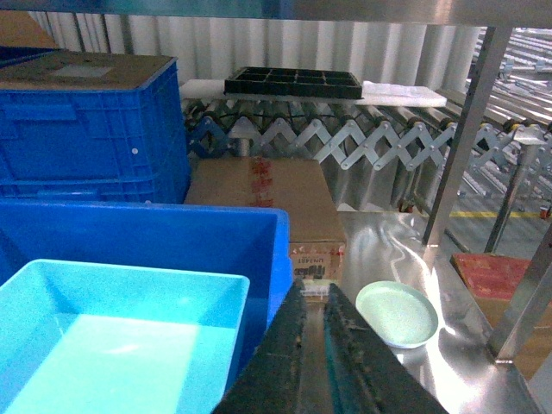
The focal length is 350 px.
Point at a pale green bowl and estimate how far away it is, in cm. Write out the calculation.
Pixel: (397, 313)
Opposite edges: (369, 284), (426, 341)
Span in pixels = √((426 - 369)² + (341 - 284)²) = 81 px
Actual span ≈ 18.2 cm
Depth = focal length · actual span / span in pixels = 350 · 18.2 / 81 = 78.6 cm
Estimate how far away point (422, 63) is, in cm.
157.1
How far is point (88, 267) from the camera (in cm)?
48.9
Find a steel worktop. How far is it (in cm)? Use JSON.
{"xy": [466, 363], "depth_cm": 68.6}
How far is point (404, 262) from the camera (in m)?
0.952
